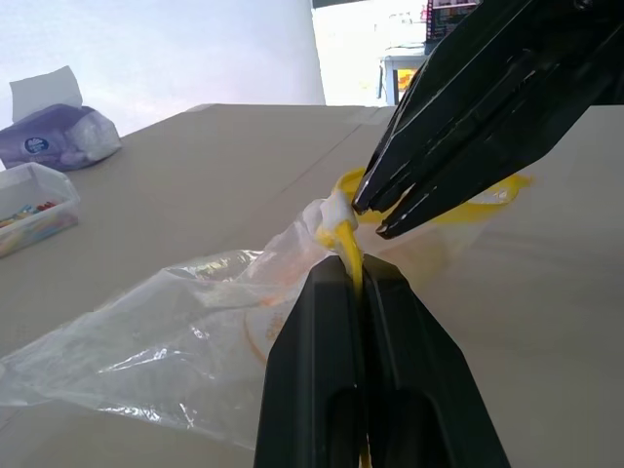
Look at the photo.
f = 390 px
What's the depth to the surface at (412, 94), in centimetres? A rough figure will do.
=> 9 cm
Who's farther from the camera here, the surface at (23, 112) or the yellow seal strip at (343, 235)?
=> the surface at (23, 112)
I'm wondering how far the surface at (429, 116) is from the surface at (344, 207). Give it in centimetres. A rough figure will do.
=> 3 cm
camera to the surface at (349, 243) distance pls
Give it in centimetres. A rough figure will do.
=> 8 cm
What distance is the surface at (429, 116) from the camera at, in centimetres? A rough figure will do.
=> 9 cm
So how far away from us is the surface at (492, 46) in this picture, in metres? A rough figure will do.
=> 0.08 m
